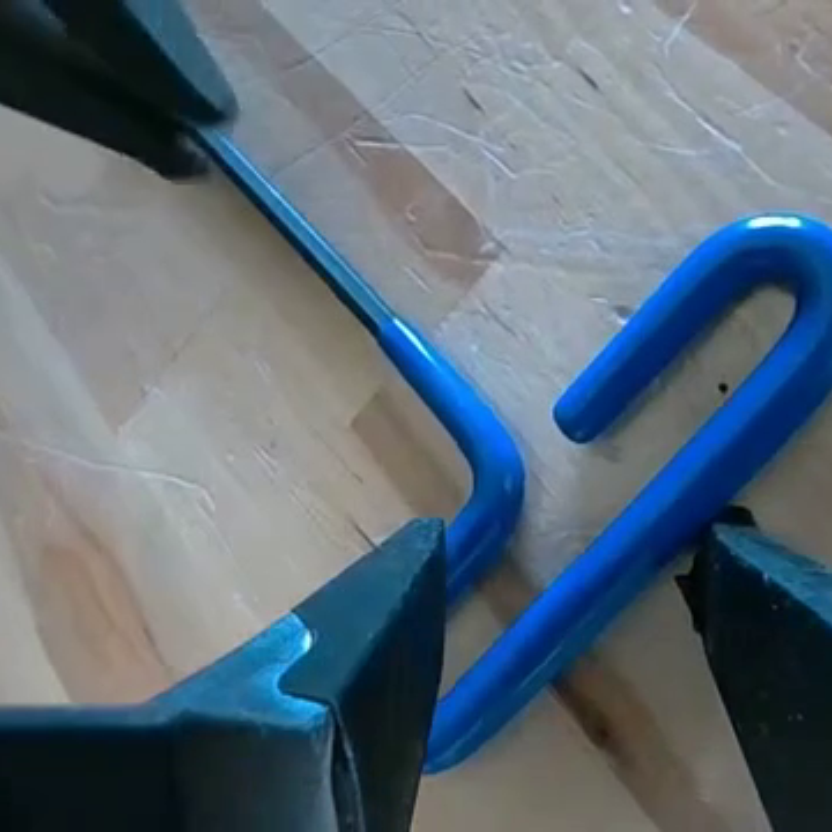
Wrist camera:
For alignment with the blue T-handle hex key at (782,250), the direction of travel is right.
